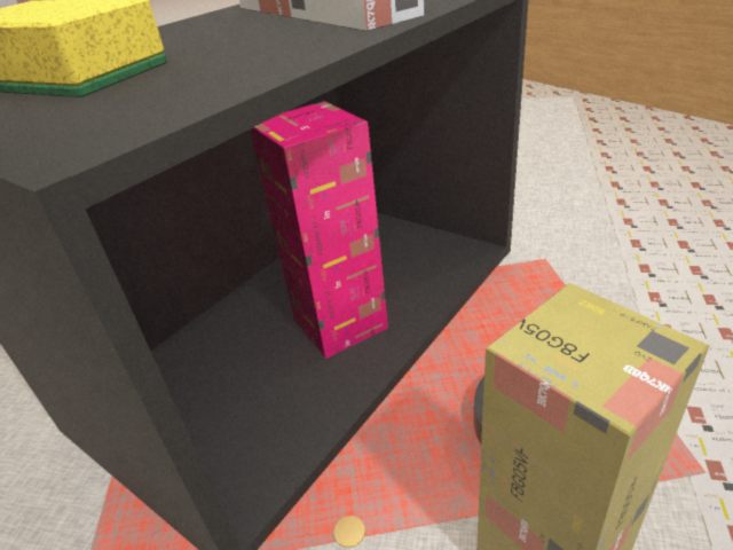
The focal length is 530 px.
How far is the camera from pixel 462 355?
20.78 inches

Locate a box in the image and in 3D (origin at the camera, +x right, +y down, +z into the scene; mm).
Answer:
[324,221], at (-35, -45, 446)

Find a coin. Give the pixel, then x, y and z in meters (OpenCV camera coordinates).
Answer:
(349,532), at (-0.012, 0.189, 0.391)

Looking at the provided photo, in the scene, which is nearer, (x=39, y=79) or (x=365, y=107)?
(x=39, y=79)

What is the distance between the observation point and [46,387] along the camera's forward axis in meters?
0.415

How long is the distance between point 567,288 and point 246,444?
303 mm

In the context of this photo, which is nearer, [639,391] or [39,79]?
[639,391]

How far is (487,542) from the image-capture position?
13.15 inches

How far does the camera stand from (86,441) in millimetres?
438

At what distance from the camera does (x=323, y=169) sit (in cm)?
42.2

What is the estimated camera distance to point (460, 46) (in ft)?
1.803

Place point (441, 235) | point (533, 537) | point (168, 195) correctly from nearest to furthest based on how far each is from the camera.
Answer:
point (533, 537)
point (168, 195)
point (441, 235)

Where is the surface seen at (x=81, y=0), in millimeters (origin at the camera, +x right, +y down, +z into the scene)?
(-184, -178, 345)

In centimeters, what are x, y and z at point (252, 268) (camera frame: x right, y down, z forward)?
(-13.9, -0.8, 64.8)

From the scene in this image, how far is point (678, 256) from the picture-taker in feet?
5.895

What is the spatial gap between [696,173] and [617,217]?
526 mm

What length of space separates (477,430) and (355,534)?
0.130 m

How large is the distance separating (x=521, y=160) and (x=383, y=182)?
0.288m

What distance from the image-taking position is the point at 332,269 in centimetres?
47.5
